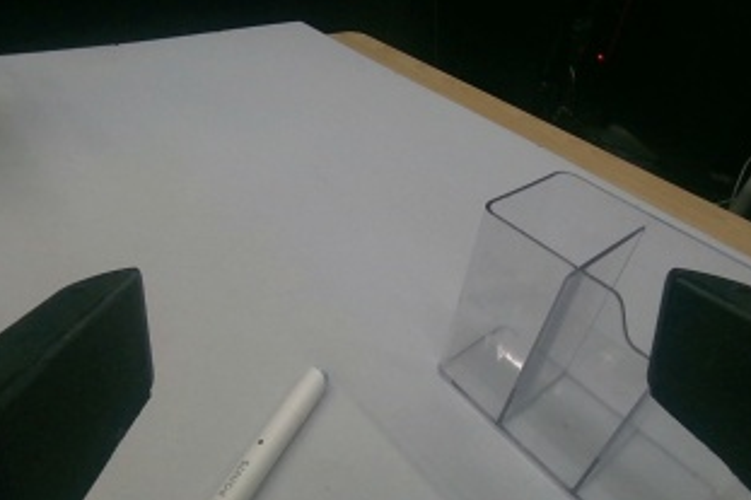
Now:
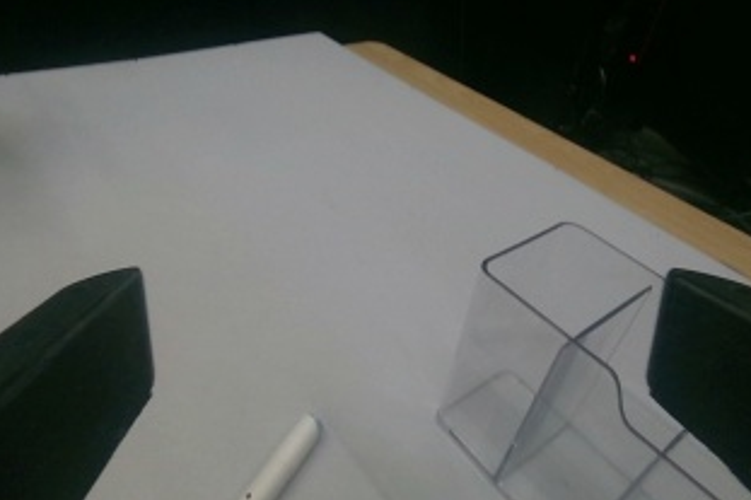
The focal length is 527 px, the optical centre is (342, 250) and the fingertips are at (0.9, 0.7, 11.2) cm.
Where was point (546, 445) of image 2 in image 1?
[546, 391]
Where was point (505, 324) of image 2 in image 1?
[501, 284]
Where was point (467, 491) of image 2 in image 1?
[471, 435]
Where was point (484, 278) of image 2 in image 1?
[489, 219]
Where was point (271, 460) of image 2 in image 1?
[281, 409]
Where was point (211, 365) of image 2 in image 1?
[214, 327]
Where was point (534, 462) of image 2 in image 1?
[535, 407]
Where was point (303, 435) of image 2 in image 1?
[310, 386]
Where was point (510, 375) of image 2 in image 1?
[507, 330]
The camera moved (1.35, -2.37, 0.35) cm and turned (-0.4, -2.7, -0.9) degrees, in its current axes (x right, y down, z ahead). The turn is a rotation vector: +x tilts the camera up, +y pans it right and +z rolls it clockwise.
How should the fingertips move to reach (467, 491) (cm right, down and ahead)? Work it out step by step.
Match in image 1: (471, 435)
Lens distortion: small
With the camera's turn undone = (471, 435) rotated by (0.4, 2.7, 0.9) degrees = (494, 435)
Shift in y = 435 - 491 = -56 px
Pixels from centre = 435 - 250 = 185 px
Depth = (focal length * move down - pixels from centre * move ahead) / shift = (527 * (-2.37) - 185 * 0.35) / (-56) = (-1248.99 - 64.75) / (-56) = -1313.74 / (-56) = 23.5 cm
Right of the camera = (x - centre x) * depth / focal length = (467 - 342) * 23.5 / 527 = 5.6 cm
Down from the camera = (y - centre y) * depth / focal length = (491 - 250) * 23.5 / 527 = 10.7 cm
From the fingertips = (right, down, depth) - fingertips = (5.6, 10.7, 23.5) - (0.9, 0.7, 11.2) = (4.7, 10.0, 12.3) cm
Would the fingertips close on that exact spot? no
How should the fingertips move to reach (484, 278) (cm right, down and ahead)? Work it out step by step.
Match in image 1: (489, 219)
Lens distortion: small
With the camera's turn undone = (489, 219) rotated by (0.4, 2.7, 0.9) degrees = (517, 217)
Shift in y = 217 - 278 = -61 px
Pixels from centre = 217 - 250 = -33 px
Depth = (focal length * move down - pixels from centre * move ahead) / shift = (527 * (-2.37) - (-33) * 0.35) / (-61) = (-1248.99 - (-11.55)) / (-61) = -1237.44 / (-61) = 20.3 cm
Right of the camera = (x - centre x) * depth / focal length = (484 - 342) * 20.3 / 527 = 5.5 cm
Down from the camera = (y - centre y) * depth / focal length = (278 - 250) * 20.3 / 527 = 1.1 cm
From the fingertips = (right, down, depth) - fingertips = (5.5, 1.1, 20.3) - (0.9, 0.7, 11.2) = (4.6, 0.4, 9.1) cm
Would the fingertips close on that exact spot? no
